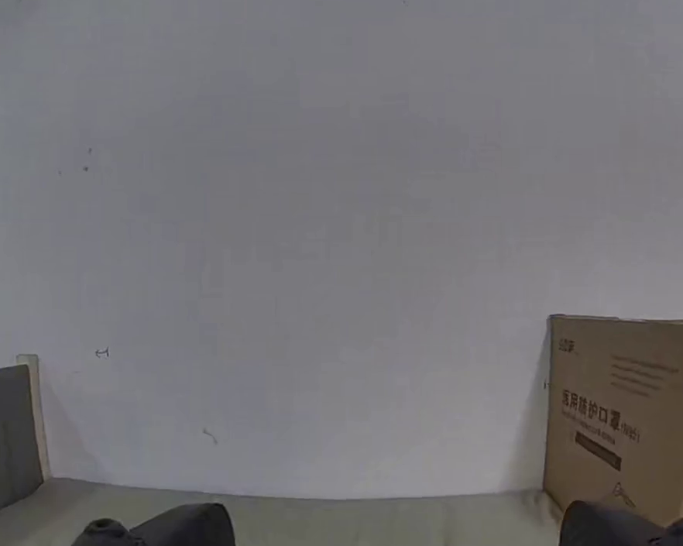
> How far from the camera would you say point [456, 404] is? (in cm) Reply in plain English.
Looks like 109.3 cm.
> What is the Euclidean distance between point [560, 227] and point [631, 244]? (in cm) Reply in plain English.
24.0 cm
> Estimate the distance from the camera to point [560, 227]. (in cm) Reply in plain English.
Estimated at 111.6 cm.
> Under 200 cm from the camera, point [358, 266]?
Yep.
> what is distance of point [355, 181] to the camera
(in cm) Reply in plain English.
Roughly 115.8 cm from the viewpoint.
> What's the z-distance of point [262, 409] from the camera? (in cm) Reply in plain English.
Roughly 111.4 cm.
